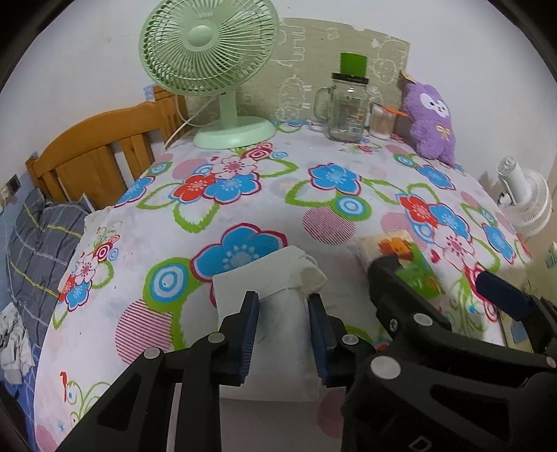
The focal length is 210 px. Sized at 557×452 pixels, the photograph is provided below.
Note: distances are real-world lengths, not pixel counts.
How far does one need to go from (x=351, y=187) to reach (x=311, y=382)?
235mm

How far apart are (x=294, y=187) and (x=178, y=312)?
0.632 feet

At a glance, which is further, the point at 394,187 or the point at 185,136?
the point at 185,136

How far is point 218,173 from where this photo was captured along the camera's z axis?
11.32 inches

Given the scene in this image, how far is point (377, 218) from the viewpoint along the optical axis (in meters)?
0.22

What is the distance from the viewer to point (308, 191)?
25.4 cm

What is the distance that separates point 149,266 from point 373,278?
18.7cm

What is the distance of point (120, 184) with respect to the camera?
570 mm

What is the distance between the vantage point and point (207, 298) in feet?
0.51

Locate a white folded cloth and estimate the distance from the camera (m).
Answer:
[275,282], 0.120 m

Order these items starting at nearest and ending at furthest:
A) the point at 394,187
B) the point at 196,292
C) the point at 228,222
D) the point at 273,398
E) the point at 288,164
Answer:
the point at 273,398, the point at 196,292, the point at 228,222, the point at 394,187, the point at 288,164

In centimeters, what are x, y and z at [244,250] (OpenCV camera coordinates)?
(-3.3, 0.6, 19.0)

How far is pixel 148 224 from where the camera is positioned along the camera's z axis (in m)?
0.22

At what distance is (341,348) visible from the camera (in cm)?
7.0

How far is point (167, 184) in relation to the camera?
0.28 meters

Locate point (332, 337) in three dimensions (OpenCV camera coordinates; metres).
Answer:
(0.020, 0.037, 0.077)

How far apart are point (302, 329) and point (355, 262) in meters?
0.10

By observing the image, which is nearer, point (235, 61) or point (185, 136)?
point (235, 61)
